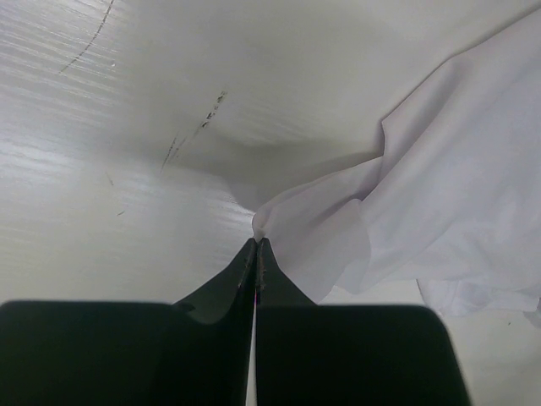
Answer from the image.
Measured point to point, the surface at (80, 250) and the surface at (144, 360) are 6.3 inches apart.
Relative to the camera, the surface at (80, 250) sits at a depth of 6.6 inches.
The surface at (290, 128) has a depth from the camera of 6.5 inches.
